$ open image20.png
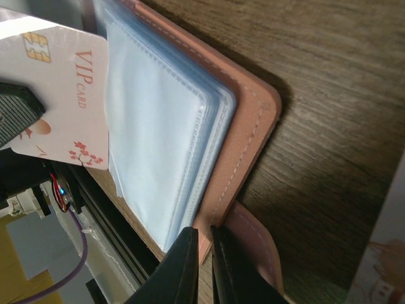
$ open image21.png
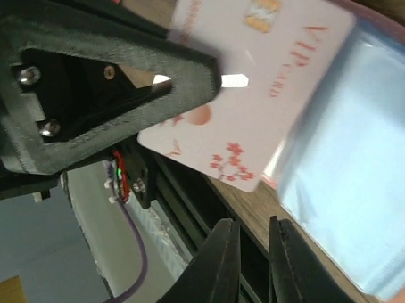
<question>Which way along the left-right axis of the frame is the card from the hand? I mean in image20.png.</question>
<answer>Left</answer>
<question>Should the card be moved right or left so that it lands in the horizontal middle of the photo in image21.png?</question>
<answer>Left</answer>
